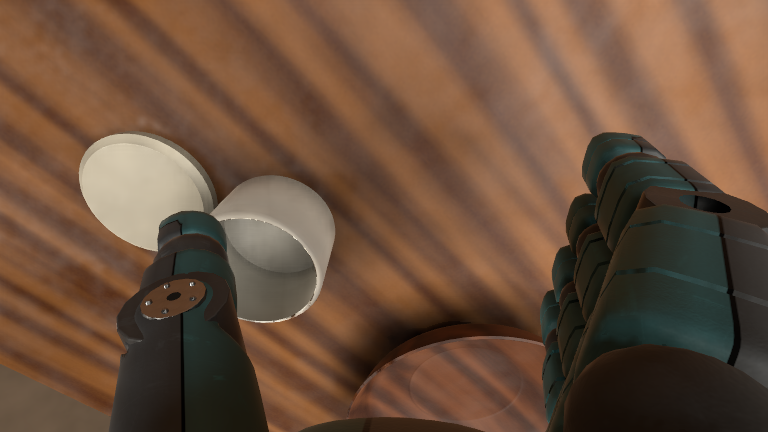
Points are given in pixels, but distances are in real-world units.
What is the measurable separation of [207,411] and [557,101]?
0.279m

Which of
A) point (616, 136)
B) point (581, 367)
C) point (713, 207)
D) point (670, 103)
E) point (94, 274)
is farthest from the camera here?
point (94, 274)

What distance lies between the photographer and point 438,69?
25.2 cm

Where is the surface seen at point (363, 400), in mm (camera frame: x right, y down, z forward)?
(-22, 196, 374)

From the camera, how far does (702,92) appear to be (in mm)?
257

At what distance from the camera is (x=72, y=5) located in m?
0.237

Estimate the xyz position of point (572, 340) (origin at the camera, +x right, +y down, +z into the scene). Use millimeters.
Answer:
(69, 45, 128)

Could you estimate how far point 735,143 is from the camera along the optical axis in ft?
0.899

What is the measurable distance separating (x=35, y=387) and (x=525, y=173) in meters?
1.627

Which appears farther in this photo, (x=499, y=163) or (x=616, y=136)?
(x=499, y=163)

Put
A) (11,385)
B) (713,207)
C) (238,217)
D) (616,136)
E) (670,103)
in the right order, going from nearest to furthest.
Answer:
(713,207)
(616,136)
(238,217)
(670,103)
(11,385)

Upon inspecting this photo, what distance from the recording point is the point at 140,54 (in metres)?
0.251

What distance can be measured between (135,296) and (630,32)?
12.44 inches

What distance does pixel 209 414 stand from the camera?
0.078 m

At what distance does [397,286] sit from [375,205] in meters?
0.090

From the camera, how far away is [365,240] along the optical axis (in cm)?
32.0

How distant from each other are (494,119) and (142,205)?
292 mm

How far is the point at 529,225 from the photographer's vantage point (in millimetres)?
310

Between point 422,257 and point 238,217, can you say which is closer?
point 238,217

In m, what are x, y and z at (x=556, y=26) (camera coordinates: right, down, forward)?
(0.117, -0.128, 0.239)

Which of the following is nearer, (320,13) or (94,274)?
(320,13)

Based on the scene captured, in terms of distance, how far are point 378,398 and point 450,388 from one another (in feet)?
0.272

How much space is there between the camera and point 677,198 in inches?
3.45
